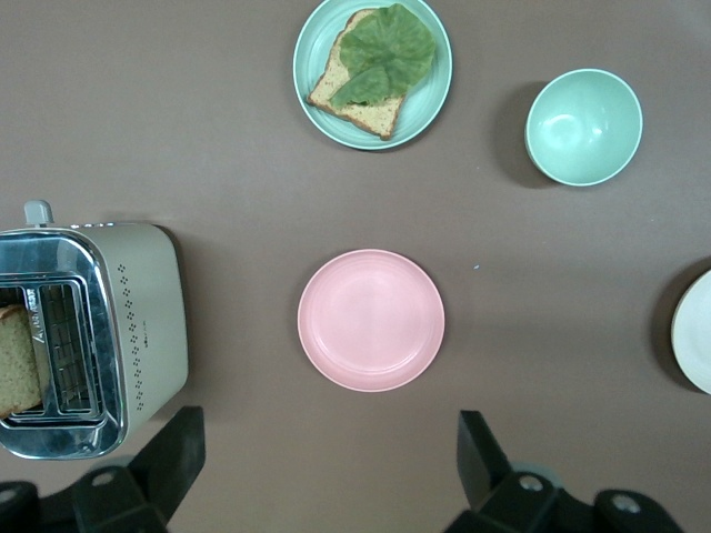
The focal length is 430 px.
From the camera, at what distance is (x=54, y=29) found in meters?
0.564

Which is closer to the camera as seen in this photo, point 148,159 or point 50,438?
point 50,438

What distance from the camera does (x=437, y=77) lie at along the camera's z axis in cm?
54.5

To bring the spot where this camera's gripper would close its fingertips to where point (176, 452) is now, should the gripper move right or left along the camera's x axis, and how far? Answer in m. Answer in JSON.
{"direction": "left", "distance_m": 0.044}

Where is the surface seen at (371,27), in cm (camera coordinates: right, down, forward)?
(1.5, -29.8, 52.3)

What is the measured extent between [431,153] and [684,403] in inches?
19.48

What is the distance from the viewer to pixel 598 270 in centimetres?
57.7

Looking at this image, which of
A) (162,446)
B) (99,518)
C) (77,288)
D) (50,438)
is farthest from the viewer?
(50,438)

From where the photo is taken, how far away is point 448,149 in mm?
565

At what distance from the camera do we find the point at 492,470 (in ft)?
0.375

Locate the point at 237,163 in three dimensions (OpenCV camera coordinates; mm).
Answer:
(-164, -145, 579)

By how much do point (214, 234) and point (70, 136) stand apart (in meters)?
0.237

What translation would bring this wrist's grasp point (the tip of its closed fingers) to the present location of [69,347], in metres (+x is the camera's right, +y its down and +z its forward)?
(-0.305, 0.020, 0.300)

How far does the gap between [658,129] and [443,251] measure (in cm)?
31.4

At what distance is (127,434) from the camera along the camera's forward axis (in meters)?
0.474

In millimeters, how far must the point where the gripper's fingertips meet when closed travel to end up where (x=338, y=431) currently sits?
493

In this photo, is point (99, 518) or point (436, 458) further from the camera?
point (436, 458)

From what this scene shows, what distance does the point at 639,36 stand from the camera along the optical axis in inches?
21.07

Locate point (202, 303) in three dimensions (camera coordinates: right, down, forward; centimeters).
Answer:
(-22.1, 4.6, 60.9)

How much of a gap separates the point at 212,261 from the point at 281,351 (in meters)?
0.159

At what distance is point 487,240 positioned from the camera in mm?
579

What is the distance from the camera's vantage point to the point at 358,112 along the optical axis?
54.4 centimetres

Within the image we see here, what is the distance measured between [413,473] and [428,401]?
0.113 meters

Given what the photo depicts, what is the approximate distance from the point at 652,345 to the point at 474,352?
243mm

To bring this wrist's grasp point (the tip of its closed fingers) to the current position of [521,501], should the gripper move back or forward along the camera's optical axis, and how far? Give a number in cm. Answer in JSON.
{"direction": "back", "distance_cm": 6.6}

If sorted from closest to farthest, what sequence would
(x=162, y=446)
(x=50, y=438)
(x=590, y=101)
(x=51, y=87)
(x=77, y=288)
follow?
1. (x=162, y=446)
2. (x=77, y=288)
3. (x=50, y=438)
4. (x=590, y=101)
5. (x=51, y=87)

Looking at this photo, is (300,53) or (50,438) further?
(300,53)
